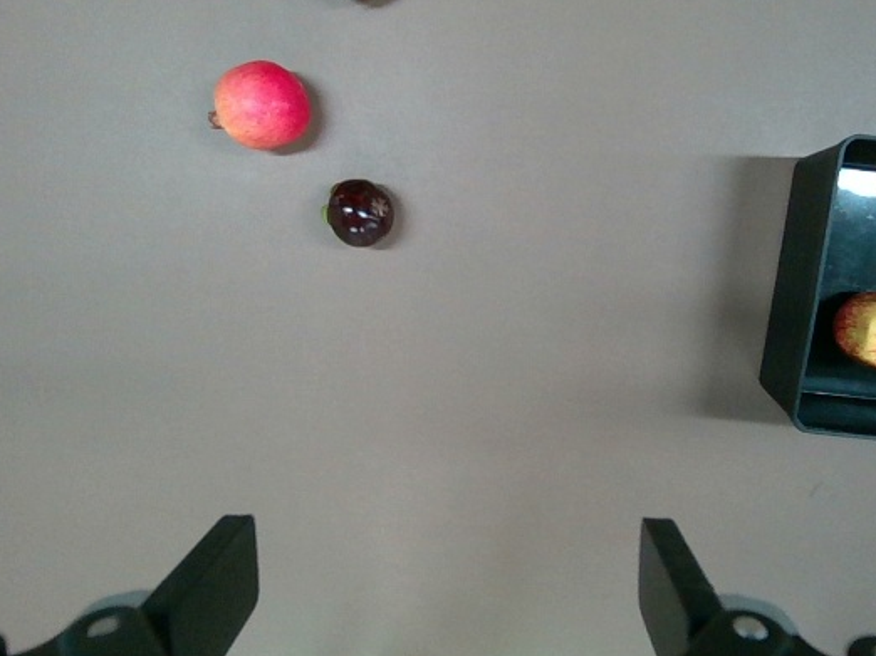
Please report the up or down distance, in the wrist camera image, between the gripper's pointing line and the small dark round fruit. Answer in millimetres. Positive means up. -> +110
What's the horizontal offset of the small dark round fruit from the tool tip in this view, in millimetres? Positive means right. -> -105
Distance the end effector must still advance to draw level with the small dark round fruit, in millimetres? -> 420
